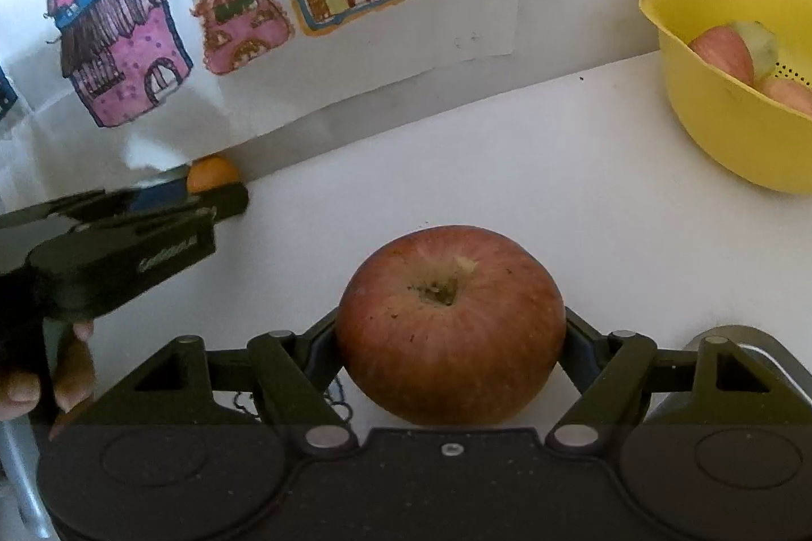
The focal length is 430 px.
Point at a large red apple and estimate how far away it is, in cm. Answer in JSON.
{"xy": [450, 320], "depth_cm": 9.5}
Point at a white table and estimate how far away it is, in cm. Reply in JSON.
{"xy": [531, 160], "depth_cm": 24.3}
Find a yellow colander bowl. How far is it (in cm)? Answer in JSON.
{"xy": [777, 139], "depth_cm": 16.9}
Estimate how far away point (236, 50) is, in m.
0.188
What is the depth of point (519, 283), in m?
0.103
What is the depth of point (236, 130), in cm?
21.7
